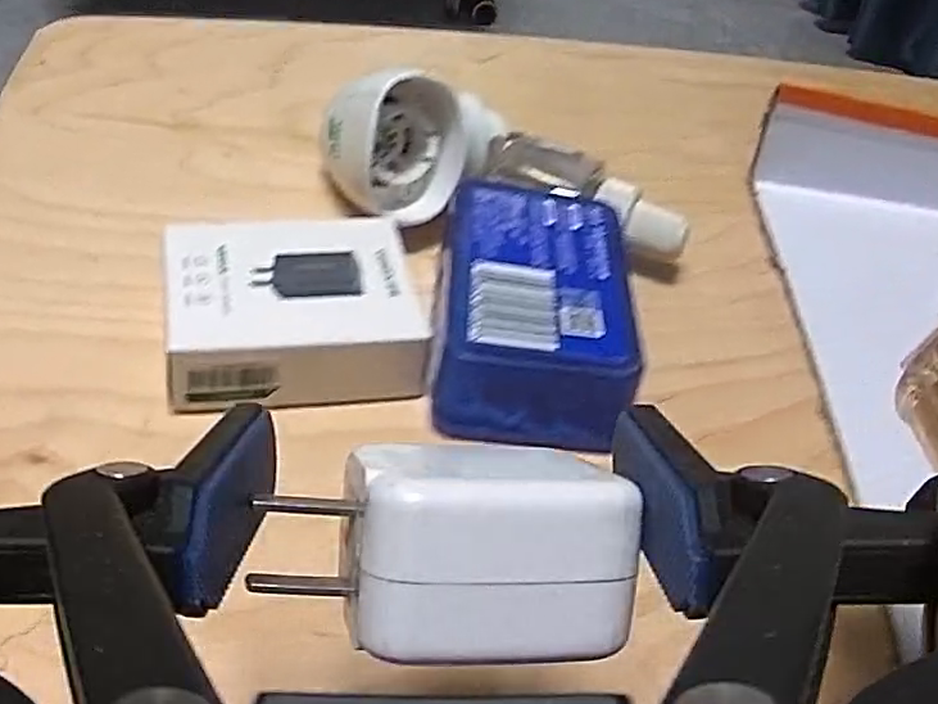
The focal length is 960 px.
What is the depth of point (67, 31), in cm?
43.3
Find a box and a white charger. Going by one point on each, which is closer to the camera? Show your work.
Box: pixel (276, 314), depth ≈ 26.0 cm
White charger: pixel (476, 551), depth ≈ 11.6 cm
Comparison: 11.6 < 26.0
Closer: white charger
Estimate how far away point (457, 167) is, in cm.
32.7
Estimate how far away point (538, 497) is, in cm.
11.7
